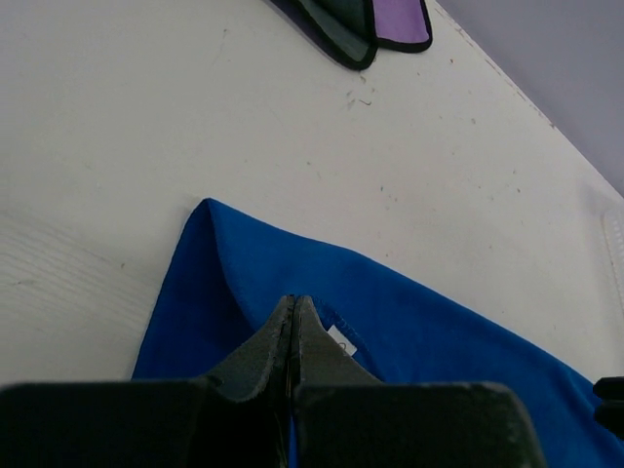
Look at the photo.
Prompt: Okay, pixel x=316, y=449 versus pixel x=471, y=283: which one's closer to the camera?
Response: Pixel x=316, y=449 is closer.

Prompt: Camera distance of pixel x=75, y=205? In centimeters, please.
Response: Close to 20.6 cm.

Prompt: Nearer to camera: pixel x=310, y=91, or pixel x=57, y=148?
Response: I'd say pixel x=57, y=148.

